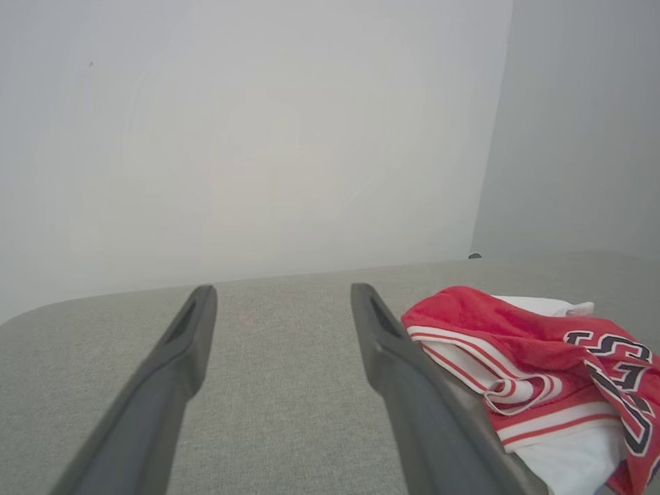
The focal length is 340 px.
The garment at (543, 364) is how far from the camera?
1) 1027 millimeters
2) 657 millimeters
3) 421 millimeters
4) 270 millimeters
-> 4) 270 millimeters
Find the depth of point (191, 377).
1) 10 millimeters
2) 20 millimeters
3) 74 millimeters
4) 38 millimeters
-> 3) 74 millimeters
How far away does point (460, 225) sit from the point where this was shot?
1) 843 millimeters
2) 1323 millimeters
-> 1) 843 millimeters
